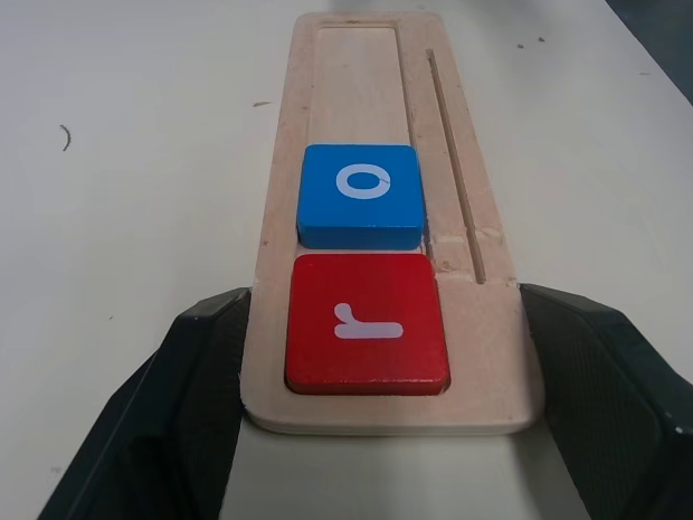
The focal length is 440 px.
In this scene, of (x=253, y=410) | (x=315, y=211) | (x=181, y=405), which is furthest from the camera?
(x=315, y=211)

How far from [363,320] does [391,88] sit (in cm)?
10.2

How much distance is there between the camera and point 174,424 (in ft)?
0.200

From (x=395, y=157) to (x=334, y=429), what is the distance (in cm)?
7.6

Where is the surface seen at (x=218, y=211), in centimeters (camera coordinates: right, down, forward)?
(-3.9, -1.5, 13.5)

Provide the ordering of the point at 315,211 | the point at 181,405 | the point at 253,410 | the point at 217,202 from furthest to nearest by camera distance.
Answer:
1. the point at 217,202
2. the point at 315,211
3. the point at 253,410
4. the point at 181,405

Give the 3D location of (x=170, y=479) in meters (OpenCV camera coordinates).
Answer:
(-0.026, 0.032, 0.063)

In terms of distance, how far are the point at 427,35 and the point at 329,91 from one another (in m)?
0.055

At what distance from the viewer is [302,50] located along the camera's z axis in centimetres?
17.4

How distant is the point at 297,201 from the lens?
0.114 meters

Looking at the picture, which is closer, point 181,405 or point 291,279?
point 181,405

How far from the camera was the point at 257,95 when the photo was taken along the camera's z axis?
6.92 inches

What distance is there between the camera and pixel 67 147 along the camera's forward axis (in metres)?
0.150

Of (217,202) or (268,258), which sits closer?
(268,258)

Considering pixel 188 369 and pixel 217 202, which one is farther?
pixel 217 202

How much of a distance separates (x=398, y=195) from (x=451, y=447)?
61 mm

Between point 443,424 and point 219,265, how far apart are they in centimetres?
7.3

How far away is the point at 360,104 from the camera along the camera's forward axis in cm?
15.4

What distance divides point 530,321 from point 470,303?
0.014 m

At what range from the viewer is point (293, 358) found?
3.47 inches

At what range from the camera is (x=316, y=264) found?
0.104 meters

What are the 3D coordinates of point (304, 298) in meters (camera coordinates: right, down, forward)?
(-0.009, 0.008, 0.098)

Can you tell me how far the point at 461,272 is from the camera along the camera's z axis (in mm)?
107
